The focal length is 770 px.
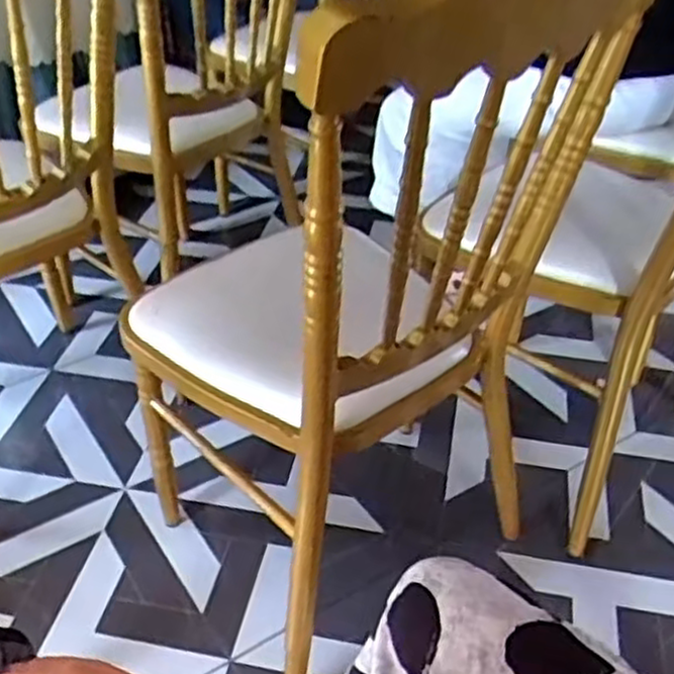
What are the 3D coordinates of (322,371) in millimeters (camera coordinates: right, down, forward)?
(-14, 34, 754)

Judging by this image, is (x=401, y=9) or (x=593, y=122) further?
(x=593, y=122)

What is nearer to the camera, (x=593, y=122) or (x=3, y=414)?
(x=593, y=122)

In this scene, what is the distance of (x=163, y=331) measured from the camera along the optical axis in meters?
1.015

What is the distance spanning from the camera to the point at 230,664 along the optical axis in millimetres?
1074

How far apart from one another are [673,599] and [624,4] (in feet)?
2.976

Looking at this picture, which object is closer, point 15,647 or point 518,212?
point 15,647

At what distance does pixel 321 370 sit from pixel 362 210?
1.382 m

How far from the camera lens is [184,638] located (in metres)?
1.111

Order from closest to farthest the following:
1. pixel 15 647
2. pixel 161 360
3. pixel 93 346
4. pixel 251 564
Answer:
1. pixel 15 647
2. pixel 161 360
3. pixel 251 564
4. pixel 93 346

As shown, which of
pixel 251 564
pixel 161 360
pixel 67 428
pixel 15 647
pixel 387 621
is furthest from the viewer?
pixel 67 428

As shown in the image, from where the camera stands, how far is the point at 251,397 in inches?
35.99

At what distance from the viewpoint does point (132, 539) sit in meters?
1.254

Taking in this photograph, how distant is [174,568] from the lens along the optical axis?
1205 mm

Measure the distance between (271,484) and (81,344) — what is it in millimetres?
572

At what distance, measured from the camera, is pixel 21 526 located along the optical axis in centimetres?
127.6

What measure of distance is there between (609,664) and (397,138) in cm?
116.9

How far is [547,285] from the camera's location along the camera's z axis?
1083 millimetres

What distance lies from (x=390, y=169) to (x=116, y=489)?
0.829 metres

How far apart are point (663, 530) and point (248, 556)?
70.8cm

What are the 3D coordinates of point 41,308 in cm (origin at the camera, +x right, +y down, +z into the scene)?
(-70.0, -6.5, 182.3)

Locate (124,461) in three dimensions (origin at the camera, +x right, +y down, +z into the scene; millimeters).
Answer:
(-428, 251, 1523)

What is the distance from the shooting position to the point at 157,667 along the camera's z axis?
108.8 cm
